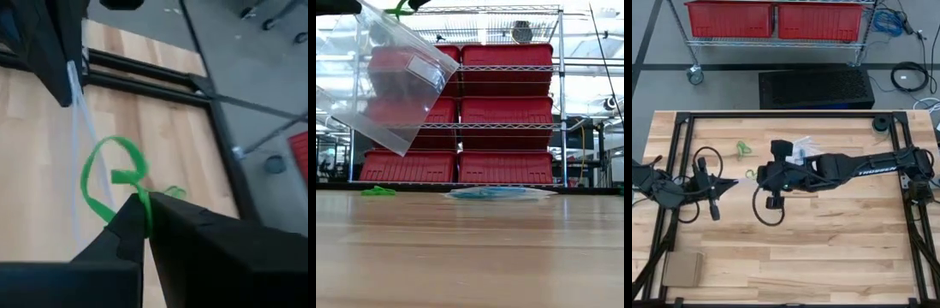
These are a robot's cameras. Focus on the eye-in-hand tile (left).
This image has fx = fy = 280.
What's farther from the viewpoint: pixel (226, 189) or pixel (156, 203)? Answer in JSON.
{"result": "pixel (226, 189)"}
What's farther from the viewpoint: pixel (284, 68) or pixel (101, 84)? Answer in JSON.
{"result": "pixel (284, 68)"}
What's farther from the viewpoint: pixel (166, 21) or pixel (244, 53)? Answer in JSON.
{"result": "pixel (244, 53)"}
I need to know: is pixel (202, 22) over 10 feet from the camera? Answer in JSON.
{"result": false}
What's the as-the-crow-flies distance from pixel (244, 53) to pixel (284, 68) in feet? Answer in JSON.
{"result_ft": 1.7}
